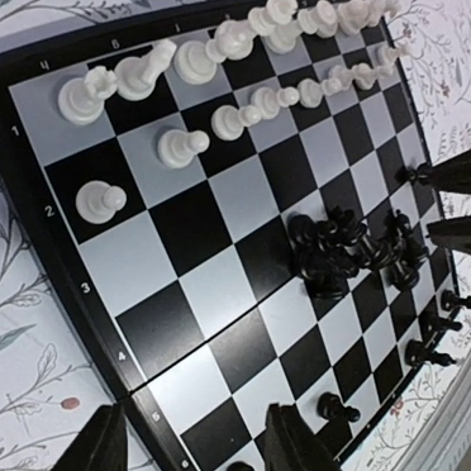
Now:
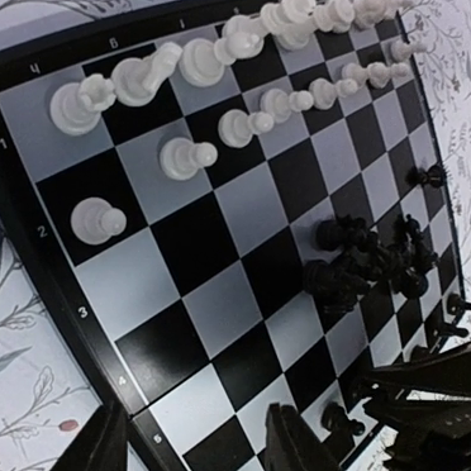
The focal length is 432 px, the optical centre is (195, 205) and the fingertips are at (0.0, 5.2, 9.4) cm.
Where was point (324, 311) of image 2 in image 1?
[316, 298]
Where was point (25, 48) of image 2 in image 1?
[36, 47]
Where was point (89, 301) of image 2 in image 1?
[91, 278]
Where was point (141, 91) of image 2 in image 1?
[140, 85]
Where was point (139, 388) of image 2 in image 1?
[138, 364]
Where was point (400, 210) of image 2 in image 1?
[390, 206]
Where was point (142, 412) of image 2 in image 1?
[141, 388]
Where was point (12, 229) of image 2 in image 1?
[21, 209]
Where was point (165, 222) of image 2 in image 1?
[162, 206]
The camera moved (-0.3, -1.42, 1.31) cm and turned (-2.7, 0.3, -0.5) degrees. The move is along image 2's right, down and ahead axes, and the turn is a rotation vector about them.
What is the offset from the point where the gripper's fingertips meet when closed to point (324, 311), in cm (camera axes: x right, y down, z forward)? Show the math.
Match in image 1: (316, 298)
Lens distortion: small
With the camera's turn undone = (316, 298) rotated by (2.7, -0.3, 0.5) degrees = (312, 278)
Disparity in y = 278 − 311 = -33 px
Pixels from centre = 278 − 205 = 73 px
Depth = (focal length × move down − pixels from centre × move ahead) / disparity = (432 × (-1.42) − 73 × 1.31) / (-33) = (-613.44 − 95.63) / (-33) = -709.07 / (-33) = 21.5 cm
Right of the camera ≈ 6.7 cm
Down from the camera ≈ 5.6 cm
From the fingertips = (right, down, depth) − fingertips = (6.7, 5.6, 21.5) − (0.0, 5.2, 9.4) = (6.7, 0.4, 12.1) cm
Between the fingers? no
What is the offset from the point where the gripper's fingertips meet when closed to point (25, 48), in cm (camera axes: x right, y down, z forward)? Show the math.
Match in image 1: (36, 47)
Lens distortion: noticeable, but triangulation still works here
With the camera's turn undone = (36, 47) rotated by (2.7, -0.3, 0.5) degrees = (32, 22)
Disparity in y = 22 − 48 = -26 px
Pixels from centre = 22 − 205 = -183 px
Depth = (focal length × move down − pixels from centre × move ahead) / disparity = (432 × (-1.42) − (-183) × 1.31) / (-26) = (-613.44 − (-239.73)) / (-26) = -373.71 / (-26) = 14.4 cm
Right of the camera ≈ -6.2 cm
Down from the camera ≈ -5.7 cm
From the fingertips = (right, down, depth) − fingertips = (-6.2, -5.7, 14.4) − (0.0, 5.2, 9.4) = (-6.2, -10.9, 5.0) cm
Between the fingers? no
